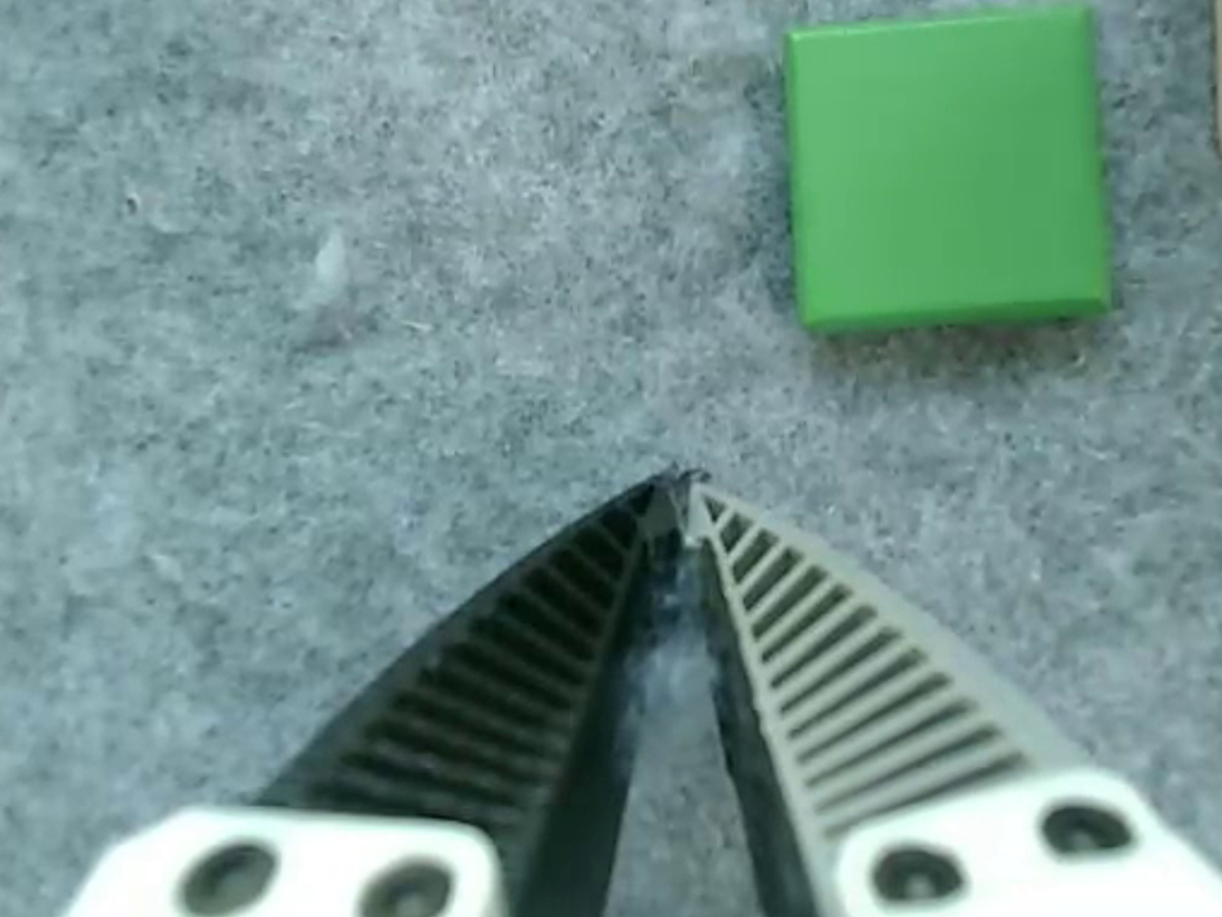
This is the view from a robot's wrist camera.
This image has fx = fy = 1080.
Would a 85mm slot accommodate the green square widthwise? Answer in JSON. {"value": true}
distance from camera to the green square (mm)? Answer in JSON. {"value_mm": 122}
